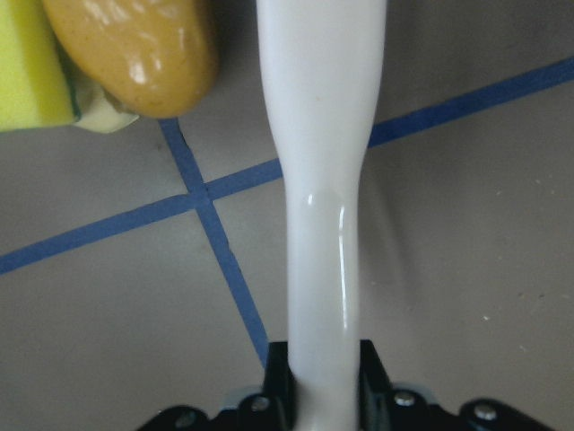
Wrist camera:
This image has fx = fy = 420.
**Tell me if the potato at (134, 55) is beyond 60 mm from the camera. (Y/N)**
Y

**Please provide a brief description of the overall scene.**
A long, glossy white object extends up the middle of the view from between dark gripper jaws. Beneath it is a grey surface marked with crossing blue lines. At the upper left are a rounded brown item resembling a potato, a bright yellow block-like item and part of a cream-coloured item.

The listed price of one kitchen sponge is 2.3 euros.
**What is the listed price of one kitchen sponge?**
The listed price of one kitchen sponge is 2.3 euros.

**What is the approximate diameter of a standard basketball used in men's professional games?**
About 24 centimetres

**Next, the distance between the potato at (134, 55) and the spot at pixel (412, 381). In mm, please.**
218

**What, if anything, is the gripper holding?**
A long, glossy white object, possibly a handle

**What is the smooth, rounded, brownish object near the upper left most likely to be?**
A potato, or a potato-like item

